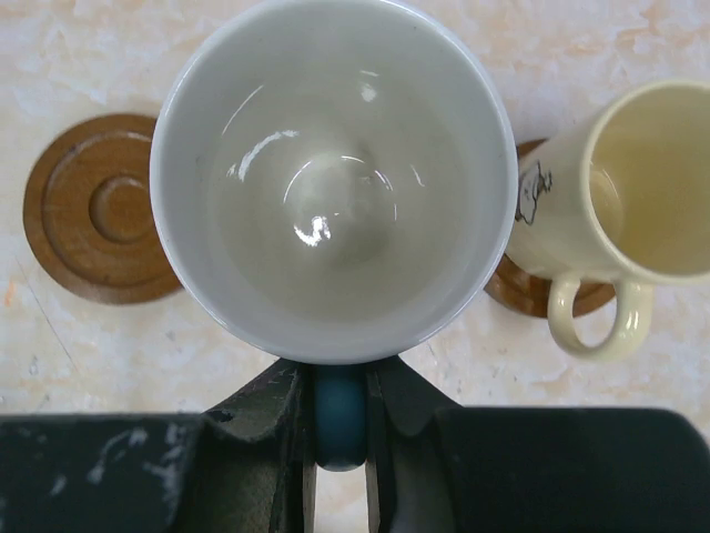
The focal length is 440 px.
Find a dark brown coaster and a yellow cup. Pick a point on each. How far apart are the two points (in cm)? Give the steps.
Dark brown coaster: pixel (87, 215), depth ≈ 24.2 cm
Yellow cup: pixel (615, 191), depth ≈ 25.3 cm
Difference in the image plane ≈ 30.4 cm
Depth difference = 25.3 − 24.2 = 1.1 cm
Total distance = √(difference in the image plane² + depth difference²) = √(30.4² + 1.1²) = 30.4 cm
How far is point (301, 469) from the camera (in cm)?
7.2
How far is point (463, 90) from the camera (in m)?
0.105
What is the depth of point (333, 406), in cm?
10.0
